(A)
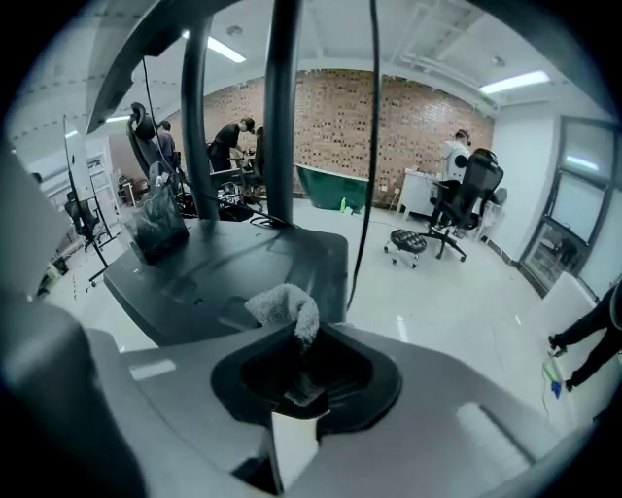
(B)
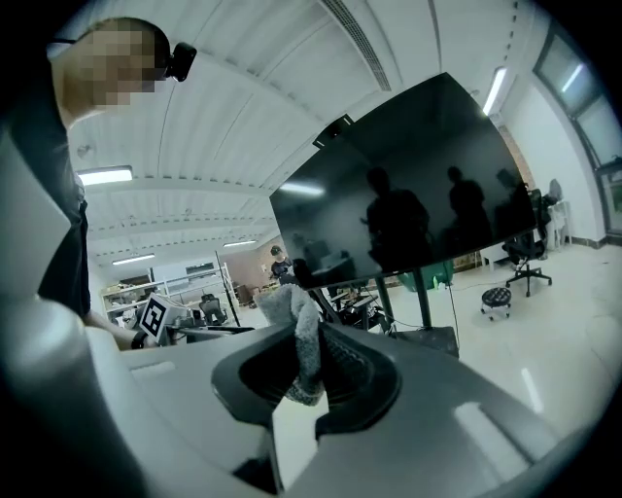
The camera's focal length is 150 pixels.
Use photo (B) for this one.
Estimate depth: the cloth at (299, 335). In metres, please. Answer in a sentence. I'd estimate 0.09 metres.
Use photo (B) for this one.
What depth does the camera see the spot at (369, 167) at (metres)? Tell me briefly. Close to 0.57 metres.
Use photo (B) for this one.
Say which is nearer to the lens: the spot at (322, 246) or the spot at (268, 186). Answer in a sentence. The spot at (322, 246) is the nearer one.
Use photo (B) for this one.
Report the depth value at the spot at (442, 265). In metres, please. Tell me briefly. Looks like 2.12 metres.
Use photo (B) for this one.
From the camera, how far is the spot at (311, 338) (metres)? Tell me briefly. About 0.09 metres.
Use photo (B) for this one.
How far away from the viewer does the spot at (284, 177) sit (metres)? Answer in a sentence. The spot at (284, 177) sits about 2.80 metres away.
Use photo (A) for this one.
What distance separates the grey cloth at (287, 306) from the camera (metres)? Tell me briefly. Estimated at 0.11 metres.
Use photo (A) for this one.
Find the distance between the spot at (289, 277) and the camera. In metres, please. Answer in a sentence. The spot at (289, 277) sits about 0.17 metres away.
